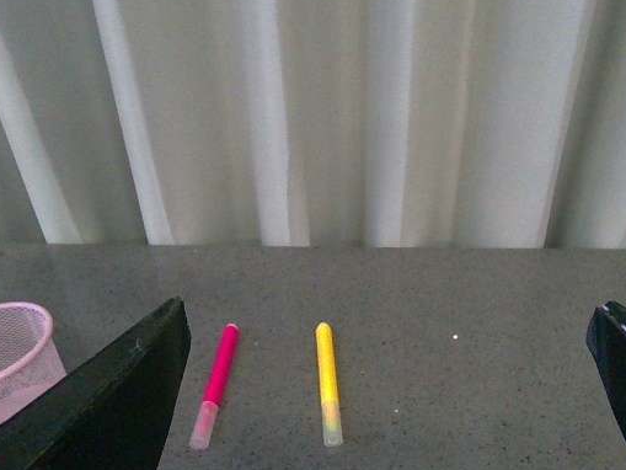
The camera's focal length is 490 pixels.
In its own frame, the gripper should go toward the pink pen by 5 inches left and 11 inches down.
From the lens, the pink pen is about 17 inches away.
